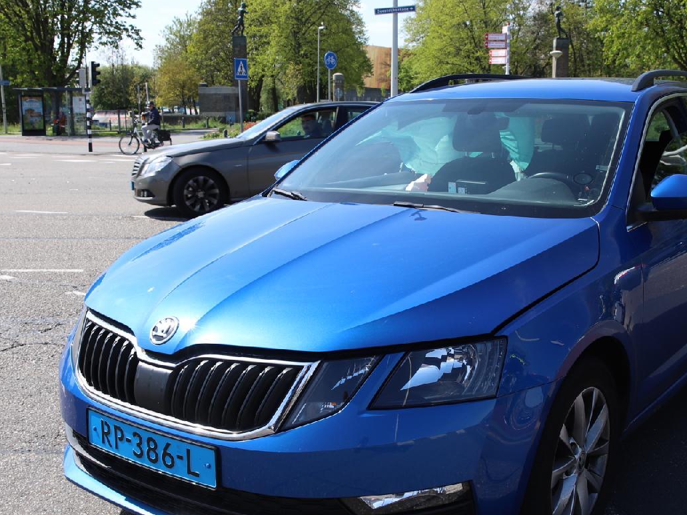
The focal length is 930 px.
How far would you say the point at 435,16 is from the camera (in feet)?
239

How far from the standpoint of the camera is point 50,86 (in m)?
52.5

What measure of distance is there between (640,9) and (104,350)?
49.0m

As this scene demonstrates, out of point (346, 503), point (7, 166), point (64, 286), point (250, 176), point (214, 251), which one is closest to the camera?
point (346, 503)

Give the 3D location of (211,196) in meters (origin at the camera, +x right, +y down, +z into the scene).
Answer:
(-1.85, -0.84, 13.09)

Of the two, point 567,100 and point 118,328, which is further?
point 567,100

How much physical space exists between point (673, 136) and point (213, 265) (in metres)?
2.28

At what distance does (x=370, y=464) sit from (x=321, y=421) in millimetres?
179

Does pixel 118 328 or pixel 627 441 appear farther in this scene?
pixel 627 441

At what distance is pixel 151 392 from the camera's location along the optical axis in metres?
2.76

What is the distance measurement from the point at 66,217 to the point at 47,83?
48677mm

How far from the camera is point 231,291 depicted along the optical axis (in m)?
2.85

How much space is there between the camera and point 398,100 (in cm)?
471

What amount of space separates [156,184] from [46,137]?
122 feet

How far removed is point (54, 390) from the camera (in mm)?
5134

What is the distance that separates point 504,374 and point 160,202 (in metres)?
10.8

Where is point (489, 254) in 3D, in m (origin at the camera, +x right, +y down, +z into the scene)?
(0.47, -0.01, 2.98)

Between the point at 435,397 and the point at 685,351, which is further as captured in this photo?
the point at 685,351

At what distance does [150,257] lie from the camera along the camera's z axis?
11.2ft

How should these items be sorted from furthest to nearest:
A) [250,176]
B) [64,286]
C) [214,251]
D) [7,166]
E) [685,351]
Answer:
[7,166], [250,176], [64,286], [685,351], [214,251]

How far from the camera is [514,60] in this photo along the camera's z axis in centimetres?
7390

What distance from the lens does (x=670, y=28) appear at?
47.2 metres

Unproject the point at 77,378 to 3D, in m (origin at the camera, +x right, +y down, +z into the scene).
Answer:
(-0.89, 0.41, 3.10)
